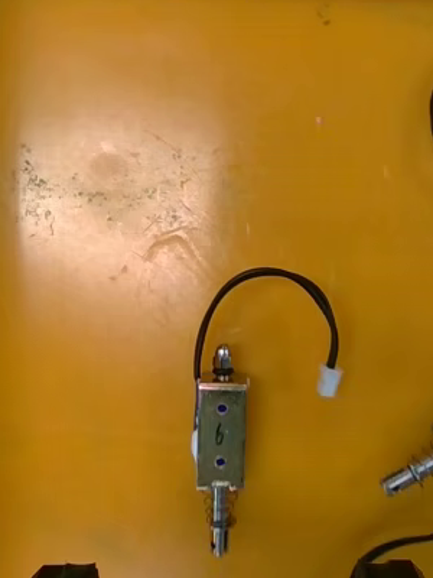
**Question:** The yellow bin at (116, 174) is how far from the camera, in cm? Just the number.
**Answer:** 16.9

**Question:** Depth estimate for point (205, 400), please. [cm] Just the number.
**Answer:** 15.3

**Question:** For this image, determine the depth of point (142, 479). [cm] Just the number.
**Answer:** 17.2

